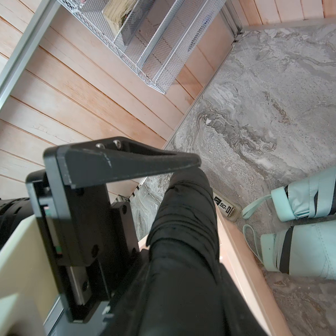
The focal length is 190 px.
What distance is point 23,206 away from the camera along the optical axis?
143 mm

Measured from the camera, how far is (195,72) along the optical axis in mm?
649

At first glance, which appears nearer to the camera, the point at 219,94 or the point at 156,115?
the point at 219,94

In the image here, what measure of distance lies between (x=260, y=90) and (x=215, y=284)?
506 millimetres

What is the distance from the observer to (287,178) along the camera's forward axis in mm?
339

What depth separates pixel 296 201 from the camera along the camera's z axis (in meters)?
0.290

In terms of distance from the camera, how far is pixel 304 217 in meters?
0.297

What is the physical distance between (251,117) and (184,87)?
29.5 centimetres

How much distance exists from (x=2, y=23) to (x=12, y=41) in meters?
0.034

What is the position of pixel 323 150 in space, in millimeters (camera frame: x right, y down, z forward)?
(279, -29, 311)

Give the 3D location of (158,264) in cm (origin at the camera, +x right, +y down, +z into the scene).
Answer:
(-0.3, 3.3, 7.0)

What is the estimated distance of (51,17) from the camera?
46.9 cm

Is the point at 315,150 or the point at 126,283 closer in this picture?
the point at 126,283

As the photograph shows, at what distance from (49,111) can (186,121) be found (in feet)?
1.330

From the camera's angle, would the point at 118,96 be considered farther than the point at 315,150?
Yes

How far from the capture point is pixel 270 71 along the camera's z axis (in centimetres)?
45.9

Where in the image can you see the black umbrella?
(182, 232)

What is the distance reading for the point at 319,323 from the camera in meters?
0.244
